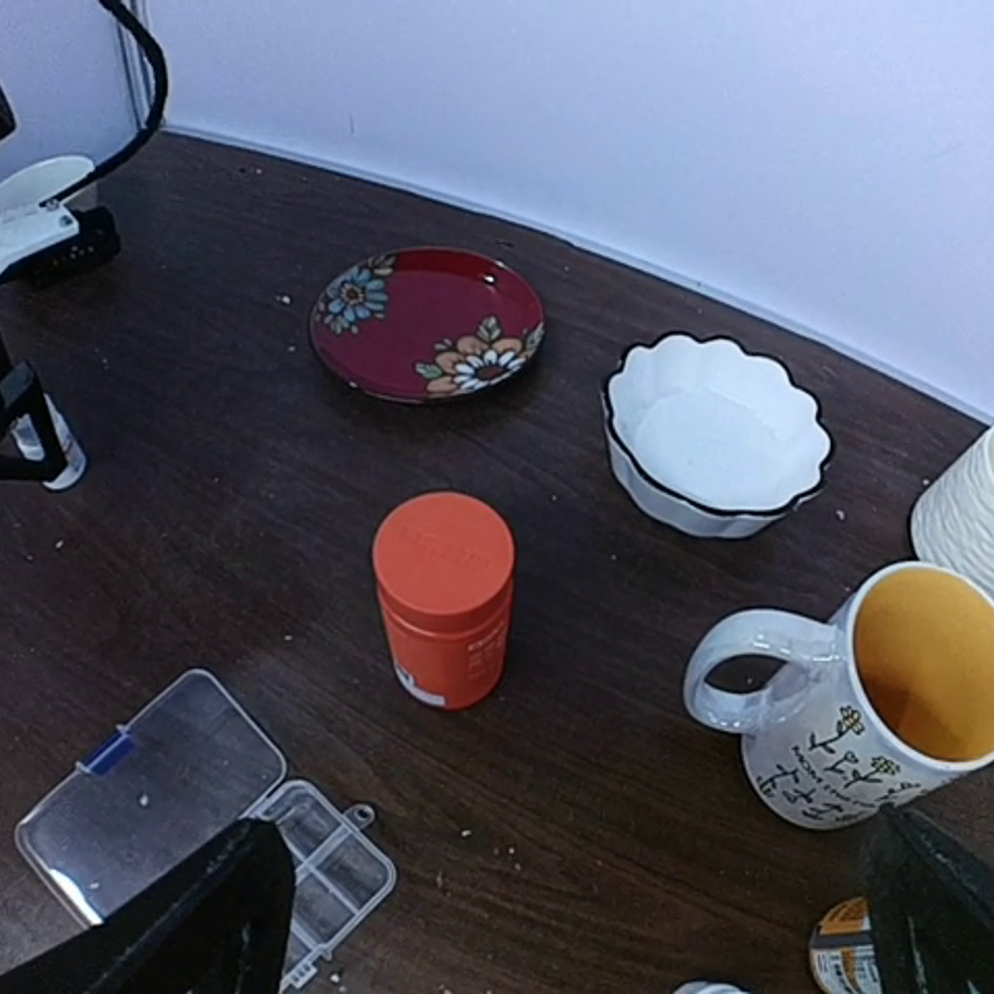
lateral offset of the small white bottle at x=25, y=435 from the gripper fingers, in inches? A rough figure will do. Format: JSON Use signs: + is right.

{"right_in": -11}

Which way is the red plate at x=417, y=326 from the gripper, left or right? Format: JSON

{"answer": "left"}

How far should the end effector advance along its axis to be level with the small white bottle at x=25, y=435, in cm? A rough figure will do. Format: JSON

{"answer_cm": 21}

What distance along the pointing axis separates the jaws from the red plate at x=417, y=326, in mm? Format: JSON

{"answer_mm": 403}

